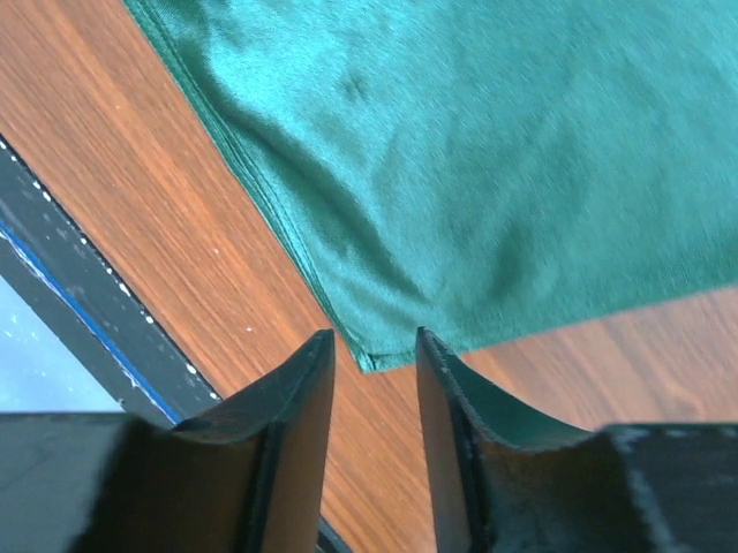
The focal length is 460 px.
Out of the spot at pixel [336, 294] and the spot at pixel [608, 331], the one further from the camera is the spot at pixel [336, 294].
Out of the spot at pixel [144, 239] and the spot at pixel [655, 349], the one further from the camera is the spot at pixel [144, 239].
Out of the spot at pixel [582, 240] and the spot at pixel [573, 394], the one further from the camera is the spot at pixel [573, 394].
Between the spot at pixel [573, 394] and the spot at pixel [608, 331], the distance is 4cm.
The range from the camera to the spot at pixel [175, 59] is 18cm.
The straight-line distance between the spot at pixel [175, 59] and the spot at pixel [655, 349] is 22cm.
